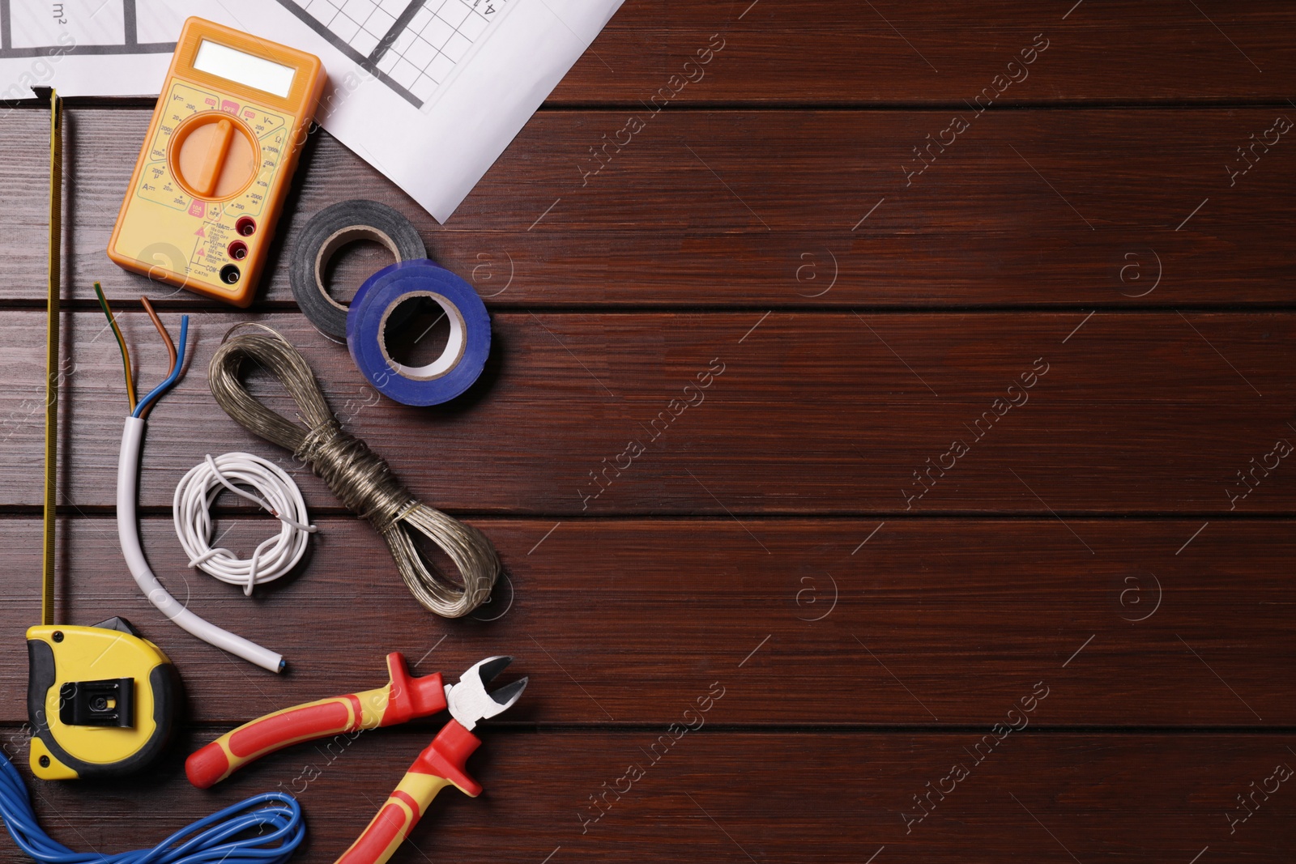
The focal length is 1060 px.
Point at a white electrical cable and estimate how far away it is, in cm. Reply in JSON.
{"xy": [142, 565], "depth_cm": 53.1}
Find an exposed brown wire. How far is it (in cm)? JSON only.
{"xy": [355, 473], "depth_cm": 51.8}
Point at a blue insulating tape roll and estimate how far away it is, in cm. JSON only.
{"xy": [457, 346], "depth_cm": 52.6}
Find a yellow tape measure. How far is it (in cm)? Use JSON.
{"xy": [105, 660], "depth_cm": 51.9}
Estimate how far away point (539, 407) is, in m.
0.549
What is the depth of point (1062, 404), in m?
0.555
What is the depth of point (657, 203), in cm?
55.5
